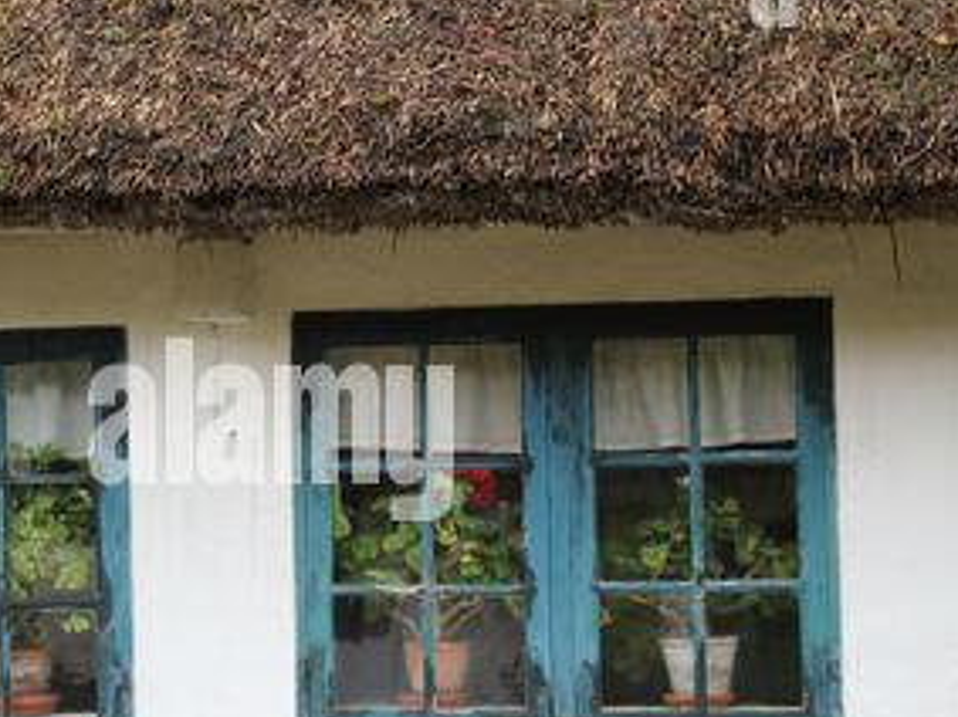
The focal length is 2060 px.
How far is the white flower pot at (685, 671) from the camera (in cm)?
597.3
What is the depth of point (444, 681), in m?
6.06
